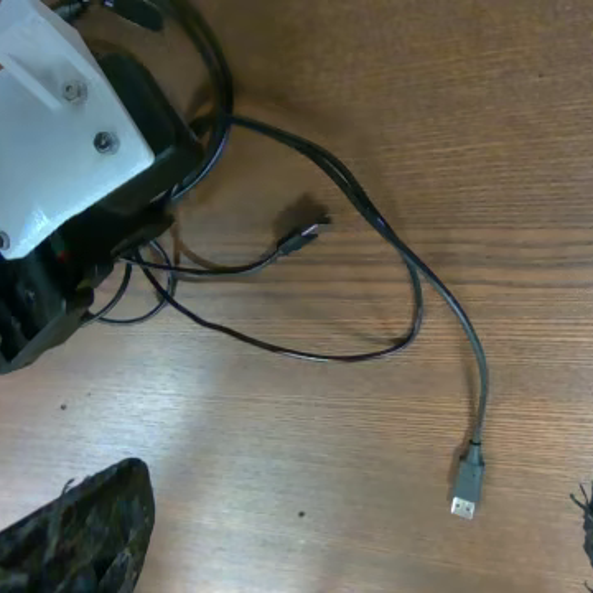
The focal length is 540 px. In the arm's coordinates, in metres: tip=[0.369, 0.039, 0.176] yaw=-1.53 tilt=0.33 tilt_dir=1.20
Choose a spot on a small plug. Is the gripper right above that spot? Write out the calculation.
Small plug: pixel (470, 470)
Going straight down, the gripper lands at: (492, 262)
Offset right in the picture ≈ -0.004 m
Offset up in the picture ≈ -0.119 m
Picture right, in the arm's axes = (cos(yaw), sin(yaw)) = (cos(-1.53), sin(-1.53)) = (0.041, -0.999)
Picture up, in the arm's axes = (-sin(yaw), cos(yaw)) = (0.999, 0.041)
Move = offset right · picture right + offset up · picture up = -0.004 · (0.041, -0.999) + (-0.119) · (0.999, 0.041) = (-0.119, -0.001) m
New position = tip + move = (0.369, 0.039) + (-0.119, -0.001) = (0.250, 0.038) m
Distance to move = √((-0.119)² + (-0.001)²) = 0.119 m
Lined up (within 0.02 m)? 0.119 ≥ 0.02, so no
